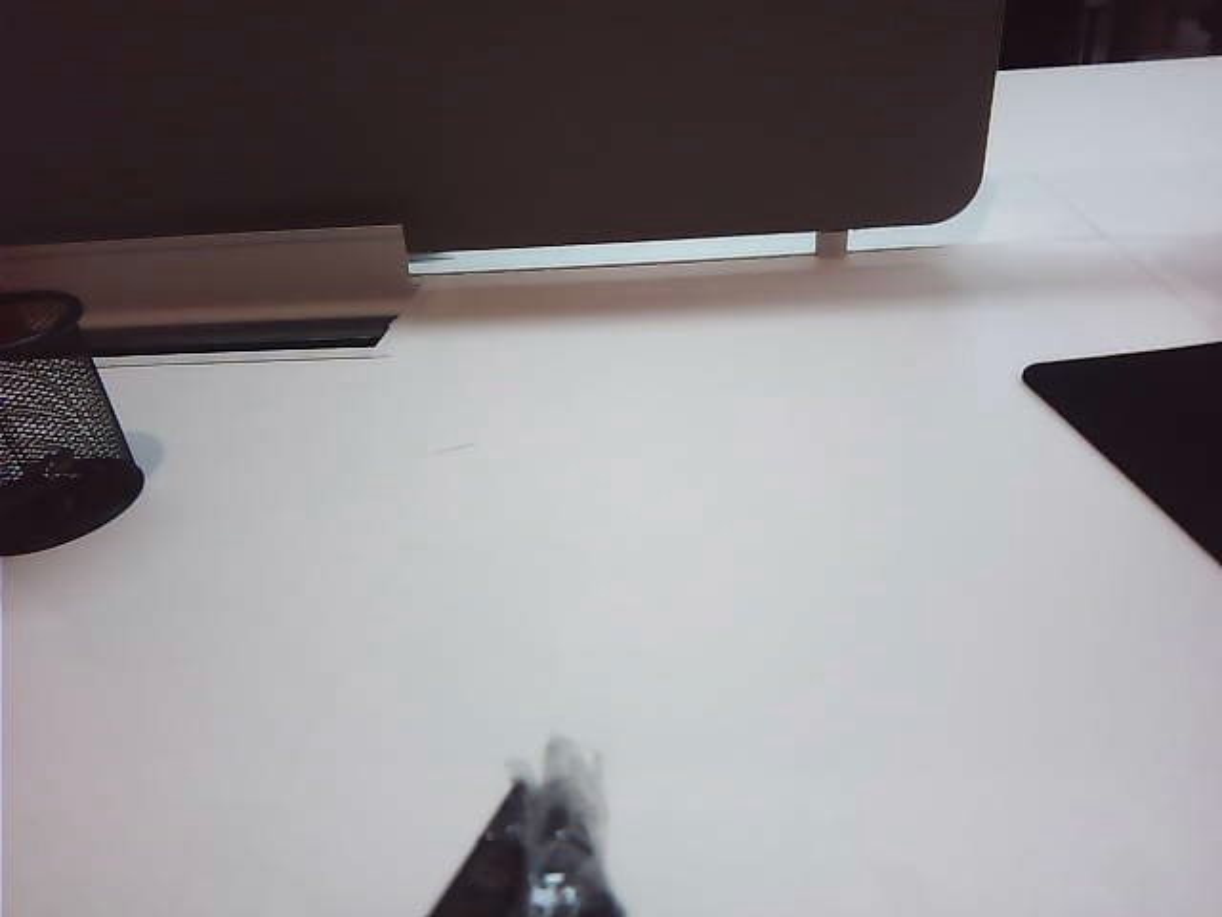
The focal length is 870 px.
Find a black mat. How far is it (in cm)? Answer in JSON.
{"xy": [1146, 430], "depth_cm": 42.1}
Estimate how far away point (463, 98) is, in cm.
61.5
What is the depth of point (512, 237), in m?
0.67
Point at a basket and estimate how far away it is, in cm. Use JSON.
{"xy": [56, 449], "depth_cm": 41.3}
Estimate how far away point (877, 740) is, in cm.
28.0
